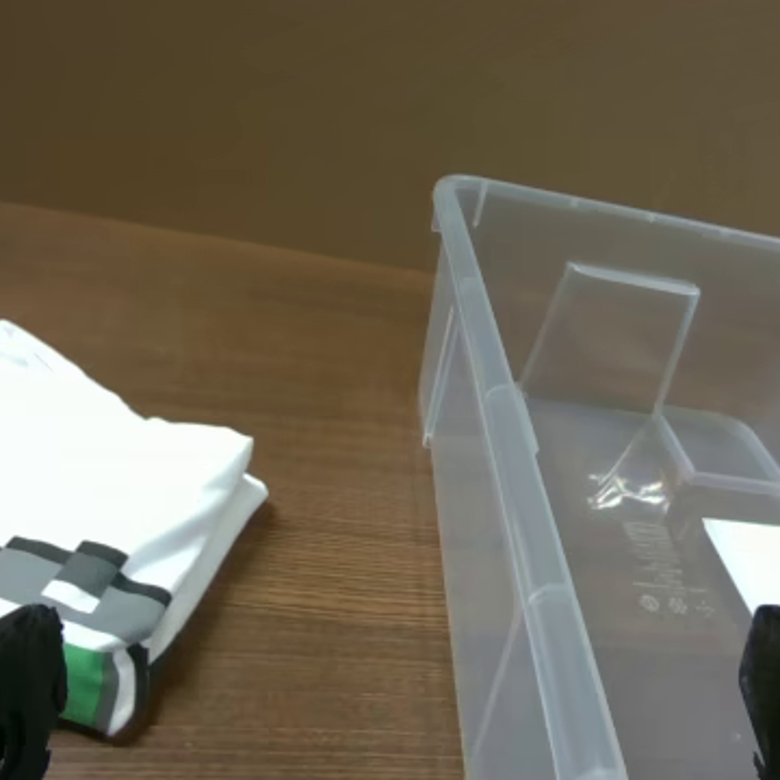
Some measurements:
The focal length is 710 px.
> Should you shift left or right to be lined up with the white cloth @ column 9, row 497?
left
> Check: the container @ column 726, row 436 lies to the left of the end effector?
no
> Measured only along the gripper's pointing direction, how far away from the fingertips is the white cloth @ column 9, row 497 (cm)? Digits only.
15.2
